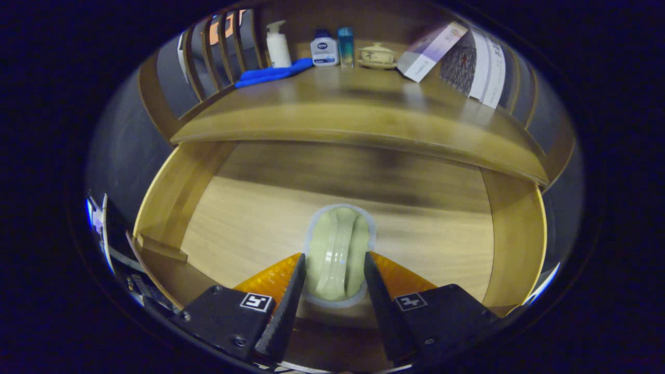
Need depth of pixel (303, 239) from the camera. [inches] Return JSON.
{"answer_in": 7.4}

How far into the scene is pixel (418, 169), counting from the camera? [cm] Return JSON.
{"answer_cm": 23.2}

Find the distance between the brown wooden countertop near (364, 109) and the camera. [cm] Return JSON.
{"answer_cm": 13.3}

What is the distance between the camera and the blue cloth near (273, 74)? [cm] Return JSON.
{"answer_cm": 22.8}

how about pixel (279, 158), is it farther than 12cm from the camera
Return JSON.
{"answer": true}

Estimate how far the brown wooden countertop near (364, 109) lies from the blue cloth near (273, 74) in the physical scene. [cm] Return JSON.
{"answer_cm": 24.9}

